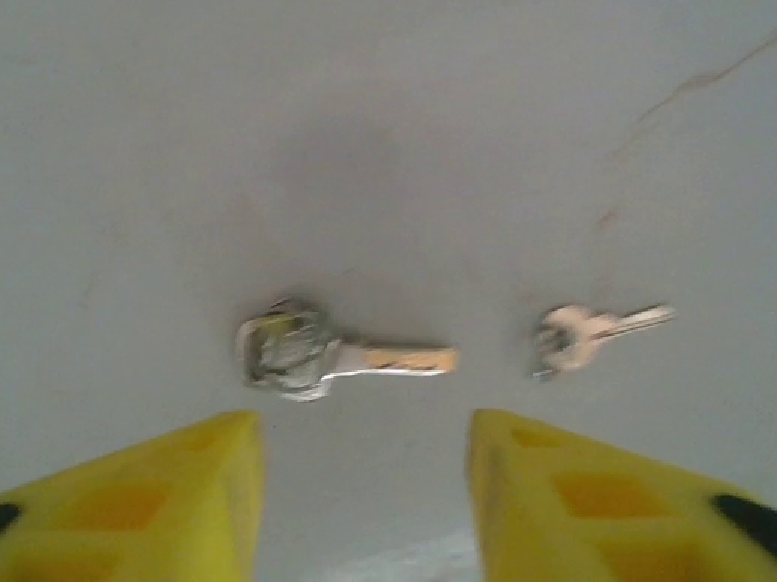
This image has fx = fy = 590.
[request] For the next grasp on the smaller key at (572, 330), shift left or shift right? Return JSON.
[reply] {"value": "right"}
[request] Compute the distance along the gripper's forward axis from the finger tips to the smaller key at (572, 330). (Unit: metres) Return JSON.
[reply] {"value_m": 0.052}
